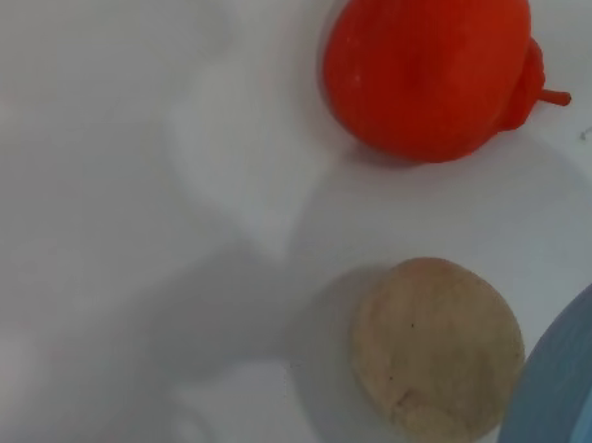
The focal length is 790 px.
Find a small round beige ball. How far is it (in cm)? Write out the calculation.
Position in the image: (437, 336)
Endpoints: (381, 410), (498, 293)
Apparent size = √((498 - 381)² + (410 - 293)²) = 165 px
True size ≈ 5.7 cm
Distance from the camera = focal length · true size / apparent size = 790 · 5.7 / 165 = 27.3 cm
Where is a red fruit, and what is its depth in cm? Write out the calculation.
Position in the image: (433, 69)
Endpoints: (331, 103), (528, 4)
Apparent size = √((528 - 331)² + (103 - 4)²) = 220 px
True size ≈ 8.0 cm
Distance from the camera = focal length · true size / apparent size = 790 · 8.0 / 220 = 28.7 cm
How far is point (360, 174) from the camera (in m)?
0.311
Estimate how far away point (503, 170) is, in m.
0.325
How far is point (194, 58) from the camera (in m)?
0.310
